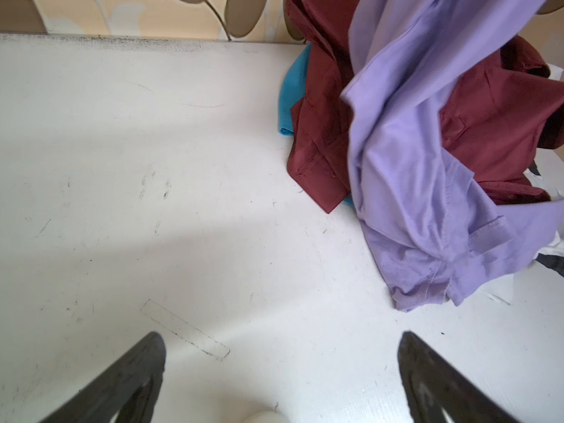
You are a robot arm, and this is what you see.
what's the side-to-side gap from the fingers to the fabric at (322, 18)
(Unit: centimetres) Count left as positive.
-6

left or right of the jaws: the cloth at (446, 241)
right

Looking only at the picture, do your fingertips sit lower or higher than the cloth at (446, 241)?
Lower

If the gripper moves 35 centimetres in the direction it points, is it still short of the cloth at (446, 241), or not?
No

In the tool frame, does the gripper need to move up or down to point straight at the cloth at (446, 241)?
down

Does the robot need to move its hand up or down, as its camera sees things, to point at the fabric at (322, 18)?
up

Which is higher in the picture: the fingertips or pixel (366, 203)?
Pixel (366, 203)

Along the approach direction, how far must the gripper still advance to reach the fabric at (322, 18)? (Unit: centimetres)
35

